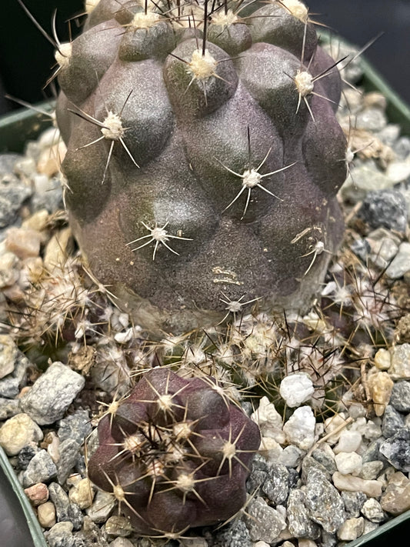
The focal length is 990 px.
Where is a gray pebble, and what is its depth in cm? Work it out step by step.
Location: (52, 394)
Edge pixels: (31, 417), (73, 371)
Size in the image = sqrt((73 - 31)^2 + (417 - 371)^2) = 62 px
Real size ≈ 1.2 cm
Depth = focal length * real size / size in the image = 990 * 1.2 / 62 = 19.2 cm
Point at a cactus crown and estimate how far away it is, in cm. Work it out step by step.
Location: (175, 453)
Edge pixels: (116, 498), (238, 407)
Size in the image = sqrt((238 - 116)^2 + (498 - 407)^2) = 152 px
Real size ≈ 2.6 cm
Depth = focal length * real size / size in the image = 990 * 2.6 / 152 = 16.9 cm
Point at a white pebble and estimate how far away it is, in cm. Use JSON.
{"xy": [357, 485], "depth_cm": 18.8}
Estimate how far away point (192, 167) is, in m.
0.180
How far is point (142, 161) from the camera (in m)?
0.181
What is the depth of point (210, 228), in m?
0.186
